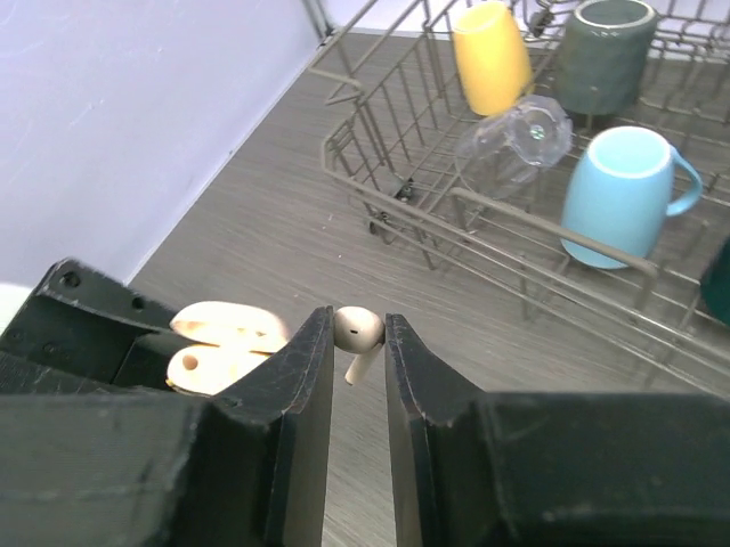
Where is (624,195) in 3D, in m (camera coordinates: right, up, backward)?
(0.196, 0.059, -0.338)

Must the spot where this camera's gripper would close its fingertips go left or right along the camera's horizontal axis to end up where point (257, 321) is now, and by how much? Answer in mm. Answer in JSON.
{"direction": "left", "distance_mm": 45}

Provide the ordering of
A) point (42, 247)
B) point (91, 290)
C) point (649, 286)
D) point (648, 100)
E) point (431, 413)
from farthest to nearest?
1. point (42, 247)
2. point (648, 100)
3. point (649, 286)
4. point (91, 290)
5. point (431, 413)

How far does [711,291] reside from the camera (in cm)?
35.2

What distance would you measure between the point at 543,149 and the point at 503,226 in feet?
0.384

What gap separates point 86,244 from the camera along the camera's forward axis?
653 mm

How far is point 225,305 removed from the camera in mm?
196

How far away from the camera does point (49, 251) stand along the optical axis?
0.616m

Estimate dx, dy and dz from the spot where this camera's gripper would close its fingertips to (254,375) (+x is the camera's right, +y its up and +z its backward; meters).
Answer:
(-0.020, -0.003, 0.057)

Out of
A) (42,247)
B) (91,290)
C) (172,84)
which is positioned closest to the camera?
(91,290)

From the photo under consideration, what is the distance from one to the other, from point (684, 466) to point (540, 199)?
0.500m

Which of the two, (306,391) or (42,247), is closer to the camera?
(306,391)

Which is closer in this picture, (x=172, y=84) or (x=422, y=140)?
(x=422, y=140)

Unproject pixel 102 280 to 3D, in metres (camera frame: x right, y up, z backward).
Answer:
(-0.130, -0.004, -0.217)

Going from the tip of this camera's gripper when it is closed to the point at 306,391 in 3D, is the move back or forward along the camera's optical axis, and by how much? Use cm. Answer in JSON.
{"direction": "back", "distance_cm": 6.6}

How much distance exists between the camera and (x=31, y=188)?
573 mm

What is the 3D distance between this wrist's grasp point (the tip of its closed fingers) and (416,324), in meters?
0.337

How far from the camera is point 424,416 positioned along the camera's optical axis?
0.218 feet

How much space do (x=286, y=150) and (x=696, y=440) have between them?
0.702 meters

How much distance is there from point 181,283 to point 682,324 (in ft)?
1.909

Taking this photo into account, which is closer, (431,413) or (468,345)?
(431,413)

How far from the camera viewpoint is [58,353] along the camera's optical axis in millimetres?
209

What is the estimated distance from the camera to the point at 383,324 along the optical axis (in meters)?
0.147

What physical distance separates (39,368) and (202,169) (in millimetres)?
640

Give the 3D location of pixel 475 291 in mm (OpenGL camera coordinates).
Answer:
(116, -20, -477)

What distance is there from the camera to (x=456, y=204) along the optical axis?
1.023 feet

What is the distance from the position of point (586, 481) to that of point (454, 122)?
0.602 metres
